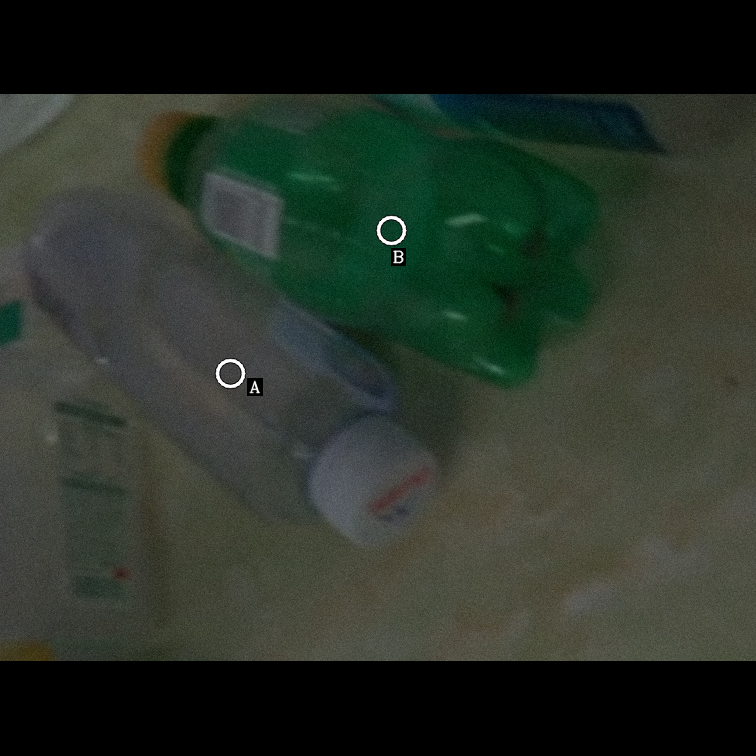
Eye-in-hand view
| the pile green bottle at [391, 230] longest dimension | 119mm. |
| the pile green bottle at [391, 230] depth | 200mm. |
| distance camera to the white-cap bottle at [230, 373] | 226mm. |
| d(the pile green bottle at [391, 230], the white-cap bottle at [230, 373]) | 64mm. |
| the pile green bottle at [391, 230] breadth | 55mm. |
